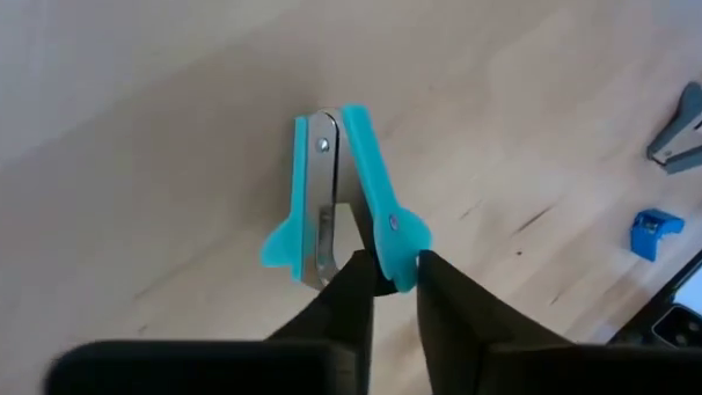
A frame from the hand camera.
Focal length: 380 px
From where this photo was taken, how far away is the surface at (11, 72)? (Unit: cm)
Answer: 8.0 cm
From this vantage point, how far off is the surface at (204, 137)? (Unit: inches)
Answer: 4.1 in
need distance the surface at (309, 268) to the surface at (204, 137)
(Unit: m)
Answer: 0.047 m
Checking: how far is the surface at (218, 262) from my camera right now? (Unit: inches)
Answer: 4.7 in
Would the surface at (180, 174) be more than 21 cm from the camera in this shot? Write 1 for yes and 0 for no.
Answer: 0
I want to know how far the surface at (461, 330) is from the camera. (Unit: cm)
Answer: 6.5 cm
